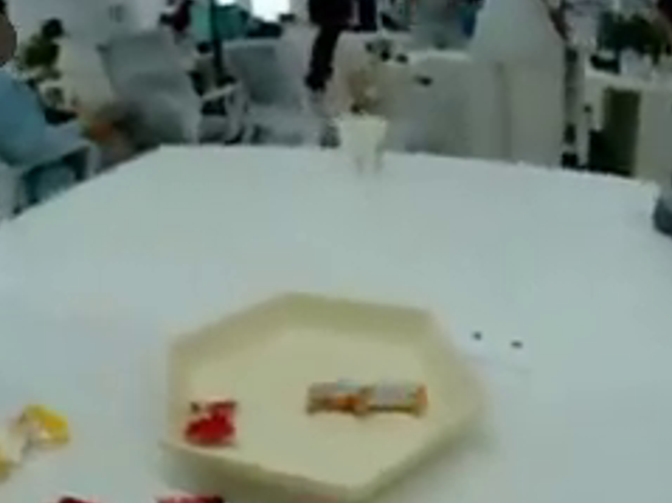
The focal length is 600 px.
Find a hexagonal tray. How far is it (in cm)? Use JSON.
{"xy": [262, 355], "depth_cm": 45.4}
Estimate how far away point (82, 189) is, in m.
0.964
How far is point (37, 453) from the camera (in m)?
0.377
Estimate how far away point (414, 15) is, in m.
4.365
